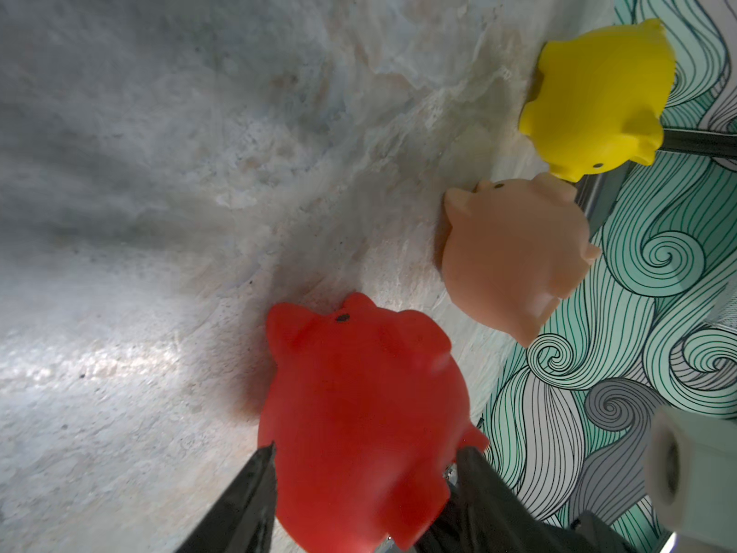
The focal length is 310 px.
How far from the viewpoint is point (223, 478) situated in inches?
7.07

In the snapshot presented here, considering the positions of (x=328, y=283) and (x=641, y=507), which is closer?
(x=328, y=283)

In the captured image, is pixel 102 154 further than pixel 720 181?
No

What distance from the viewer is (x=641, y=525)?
0.667m

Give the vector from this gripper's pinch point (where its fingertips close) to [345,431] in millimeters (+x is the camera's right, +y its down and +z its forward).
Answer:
(-8, 6, 30)

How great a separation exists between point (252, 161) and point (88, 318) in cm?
7.9

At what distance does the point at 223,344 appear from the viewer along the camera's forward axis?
14.8 cm

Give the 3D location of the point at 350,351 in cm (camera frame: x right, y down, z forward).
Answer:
(-0.8, 3.1, 13.7)

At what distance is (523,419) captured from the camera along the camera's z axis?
2.616 ft

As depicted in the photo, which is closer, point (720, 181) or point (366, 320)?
point (366, 320)

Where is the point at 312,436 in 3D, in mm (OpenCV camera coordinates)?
(-23, 61, 126)

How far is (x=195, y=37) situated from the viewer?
0.332 feet

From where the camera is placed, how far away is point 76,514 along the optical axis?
0.125 meters

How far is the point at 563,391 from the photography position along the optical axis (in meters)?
0.752

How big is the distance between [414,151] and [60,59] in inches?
6.55

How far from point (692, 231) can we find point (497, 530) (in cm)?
87.1

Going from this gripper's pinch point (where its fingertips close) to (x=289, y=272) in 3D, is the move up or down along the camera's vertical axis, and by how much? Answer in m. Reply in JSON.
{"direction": "up", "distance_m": 0.054}

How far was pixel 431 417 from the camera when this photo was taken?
130mm

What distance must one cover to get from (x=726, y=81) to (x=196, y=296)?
814 mm

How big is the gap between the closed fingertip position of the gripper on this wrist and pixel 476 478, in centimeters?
3.3

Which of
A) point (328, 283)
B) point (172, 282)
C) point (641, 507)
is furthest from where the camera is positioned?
point (641, 507)

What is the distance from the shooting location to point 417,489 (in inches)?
4.77

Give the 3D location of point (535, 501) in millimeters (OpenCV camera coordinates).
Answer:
(421, 529, 773)

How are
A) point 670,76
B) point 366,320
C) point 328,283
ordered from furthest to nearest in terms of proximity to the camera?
point 670,76, point 328,283, point 366,320

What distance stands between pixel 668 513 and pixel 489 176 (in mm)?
257

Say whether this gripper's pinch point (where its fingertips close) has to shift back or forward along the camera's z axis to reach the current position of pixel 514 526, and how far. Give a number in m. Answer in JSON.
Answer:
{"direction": "back", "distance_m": 0.031}

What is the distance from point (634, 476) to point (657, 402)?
0.164 m
